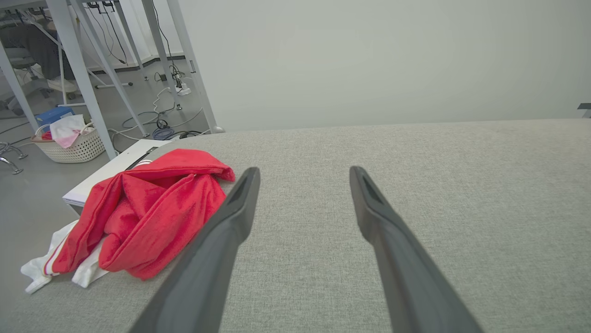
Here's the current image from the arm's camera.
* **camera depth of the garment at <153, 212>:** 0.213 meters.
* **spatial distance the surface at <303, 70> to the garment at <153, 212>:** 0.522 meters.
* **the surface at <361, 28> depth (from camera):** 0.540 meters.
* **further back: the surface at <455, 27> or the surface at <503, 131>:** The surface at <455, 27>.
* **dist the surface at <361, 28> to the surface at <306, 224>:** 0.505 meters.
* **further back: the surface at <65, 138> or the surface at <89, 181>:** The surface at <65, 138>.
